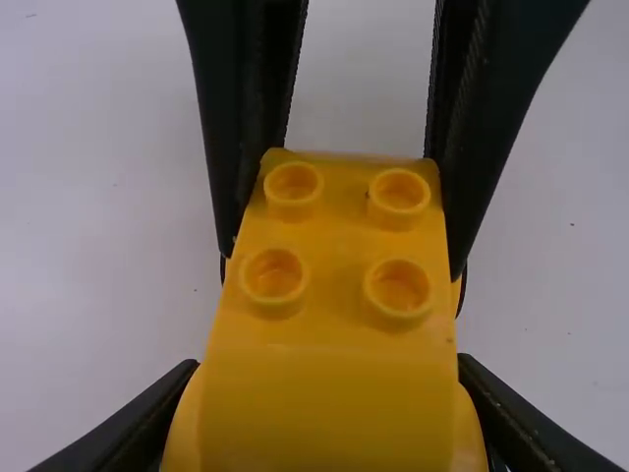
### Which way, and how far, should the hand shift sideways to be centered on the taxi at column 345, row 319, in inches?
right 0.1 inches

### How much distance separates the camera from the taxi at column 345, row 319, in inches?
~2.1 inches

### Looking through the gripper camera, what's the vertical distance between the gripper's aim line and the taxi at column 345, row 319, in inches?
up 1.5 inches

